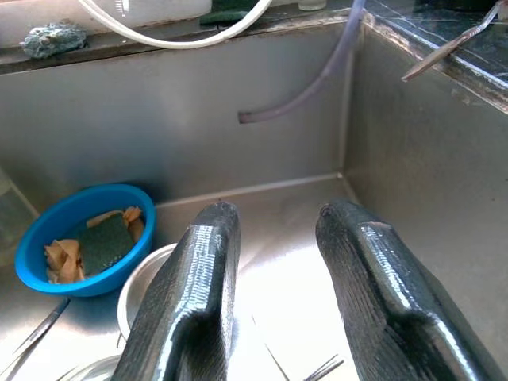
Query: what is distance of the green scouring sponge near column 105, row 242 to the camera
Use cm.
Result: It's about 39.2 cm away.
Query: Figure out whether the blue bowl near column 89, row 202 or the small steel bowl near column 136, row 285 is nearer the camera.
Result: Looks like the small steel bowl.
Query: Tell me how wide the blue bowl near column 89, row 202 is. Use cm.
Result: About 16.0 cm, judging by the image.
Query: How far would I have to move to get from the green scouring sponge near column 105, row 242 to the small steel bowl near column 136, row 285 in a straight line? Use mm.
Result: Roughly 88 mm.
